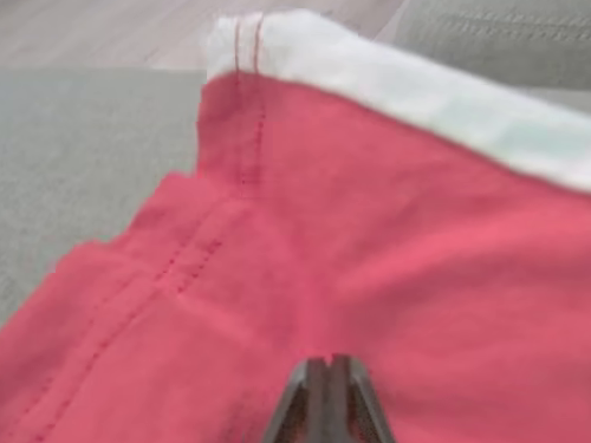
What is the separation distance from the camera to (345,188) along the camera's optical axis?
11.2 cm

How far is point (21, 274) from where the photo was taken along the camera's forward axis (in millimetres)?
181

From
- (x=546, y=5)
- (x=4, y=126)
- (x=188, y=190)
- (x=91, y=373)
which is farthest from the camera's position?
(x=546, y=5)

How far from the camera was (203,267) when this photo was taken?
0.107 metres

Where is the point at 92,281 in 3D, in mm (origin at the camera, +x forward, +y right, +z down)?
(102, -35, 11)

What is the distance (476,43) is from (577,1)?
0.060 meters

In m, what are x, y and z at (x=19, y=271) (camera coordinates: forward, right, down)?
(0.183, -0.085, 0.016)

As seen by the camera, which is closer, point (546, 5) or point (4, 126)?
point (4, 126)

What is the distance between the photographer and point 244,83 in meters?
0.126

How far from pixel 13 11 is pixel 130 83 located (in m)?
1.630

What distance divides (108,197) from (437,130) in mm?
132

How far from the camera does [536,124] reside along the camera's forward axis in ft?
0.364

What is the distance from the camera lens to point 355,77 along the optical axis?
0.396 feet

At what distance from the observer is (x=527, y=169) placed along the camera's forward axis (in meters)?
0.107

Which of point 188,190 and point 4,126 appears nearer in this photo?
point 188,190

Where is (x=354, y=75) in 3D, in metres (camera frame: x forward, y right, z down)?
(0.121, 0.012, -0.028)

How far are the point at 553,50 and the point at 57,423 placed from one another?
0.355 meters

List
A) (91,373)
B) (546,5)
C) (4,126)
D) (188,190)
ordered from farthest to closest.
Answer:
(546,5) > (4,126) > (188,190) > (91,373)

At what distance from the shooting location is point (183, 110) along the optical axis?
0.859ft

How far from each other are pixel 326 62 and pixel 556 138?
0.047 meters

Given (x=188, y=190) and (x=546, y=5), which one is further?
(x=546, y=5)

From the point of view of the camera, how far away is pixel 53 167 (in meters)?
0.236
